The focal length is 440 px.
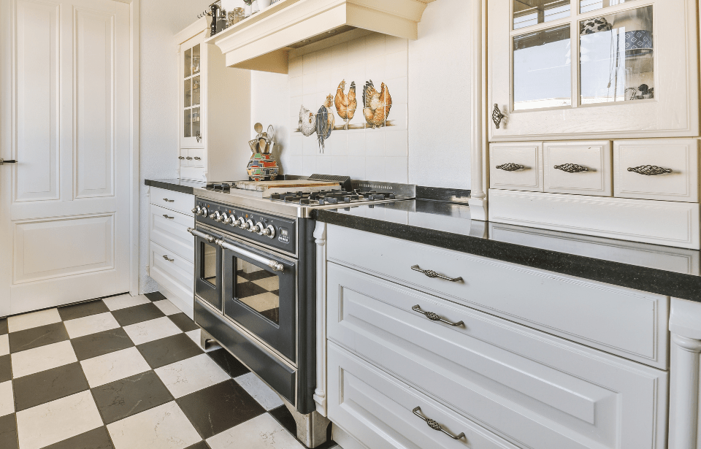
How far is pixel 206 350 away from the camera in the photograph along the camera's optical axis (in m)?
2.36

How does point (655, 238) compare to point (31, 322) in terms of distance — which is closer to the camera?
point (655, 238)

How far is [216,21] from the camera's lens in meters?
2.60

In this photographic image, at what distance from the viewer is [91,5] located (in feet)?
9.84

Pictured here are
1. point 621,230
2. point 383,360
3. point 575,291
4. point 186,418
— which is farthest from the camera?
point 186,418

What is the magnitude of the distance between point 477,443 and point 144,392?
148 centimetres

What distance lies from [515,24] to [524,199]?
49cm

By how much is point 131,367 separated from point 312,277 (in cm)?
121

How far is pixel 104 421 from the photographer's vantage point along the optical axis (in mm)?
1701

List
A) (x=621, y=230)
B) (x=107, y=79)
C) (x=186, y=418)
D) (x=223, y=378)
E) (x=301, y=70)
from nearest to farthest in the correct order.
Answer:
(x=621, y=230) → (x=186, y=418) → (x=223, y=378) → (x=301, y=70) → (x=107, y=79)

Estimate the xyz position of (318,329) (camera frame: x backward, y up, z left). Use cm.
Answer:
(-156, -38, 12)

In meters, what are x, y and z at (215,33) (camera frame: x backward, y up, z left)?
(-2.61, 1.14, 0.80)

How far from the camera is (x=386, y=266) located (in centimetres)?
129

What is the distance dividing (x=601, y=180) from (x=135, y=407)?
6.14 feet

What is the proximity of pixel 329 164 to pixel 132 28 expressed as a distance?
1.93 meters

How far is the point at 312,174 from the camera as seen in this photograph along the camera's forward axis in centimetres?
260

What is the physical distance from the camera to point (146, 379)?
2025 millimetres

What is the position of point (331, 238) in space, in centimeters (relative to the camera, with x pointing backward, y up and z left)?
(-149, -5, 7)

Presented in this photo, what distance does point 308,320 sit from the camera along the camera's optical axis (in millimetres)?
1572

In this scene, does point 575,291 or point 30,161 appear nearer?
point 575,291

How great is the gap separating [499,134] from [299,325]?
36.4 inches

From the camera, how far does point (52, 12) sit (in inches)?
113

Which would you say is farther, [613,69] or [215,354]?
[215,354]
